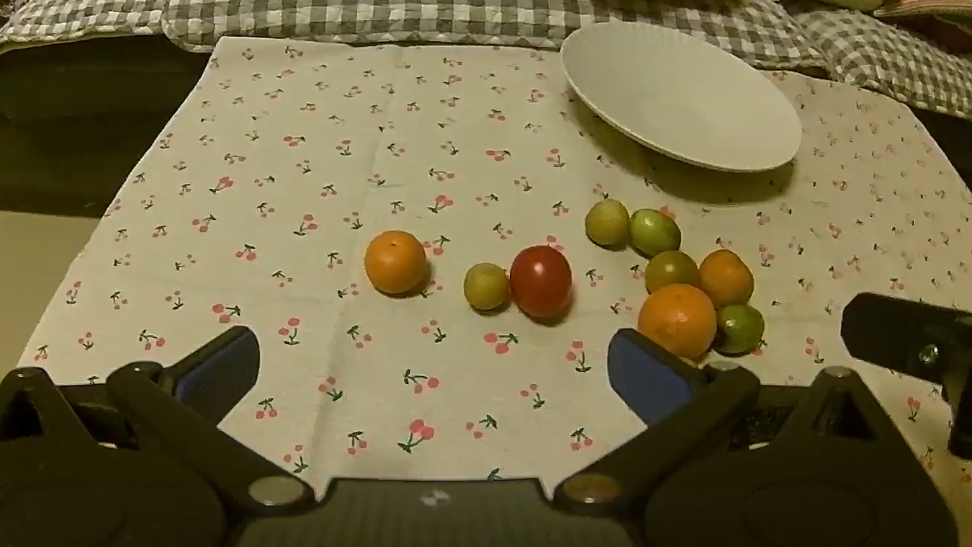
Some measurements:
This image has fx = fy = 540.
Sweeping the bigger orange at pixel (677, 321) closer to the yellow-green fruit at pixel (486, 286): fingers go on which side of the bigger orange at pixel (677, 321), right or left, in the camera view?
Right.
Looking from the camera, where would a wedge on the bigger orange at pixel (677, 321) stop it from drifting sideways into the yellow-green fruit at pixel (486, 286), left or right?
Left.
